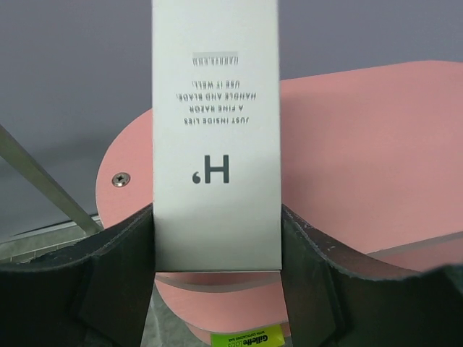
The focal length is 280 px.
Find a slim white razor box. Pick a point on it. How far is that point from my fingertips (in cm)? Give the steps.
Where the fingertips would meet: pixel (219, 209), depth ≈ 14.9 cm
Slim white razor box: pixel (218, 168), depth ≈ 12.7 cm
Ahead = object depth - fingertip depth = 12.7 - 14.9 = -2.2 cm
Right of the fingertips ≈ 0.0 cm
Down from the fingertips ≈ -2.1 cm
Straight-line distance = sqrt(ahead^2 + right^2 + down^2) = sqrt((-2.2)^2 + 0.0^2 + (-2.1)^2) = 3.0 cm
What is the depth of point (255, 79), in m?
0.127
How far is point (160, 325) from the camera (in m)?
0.470
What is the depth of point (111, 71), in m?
0.348
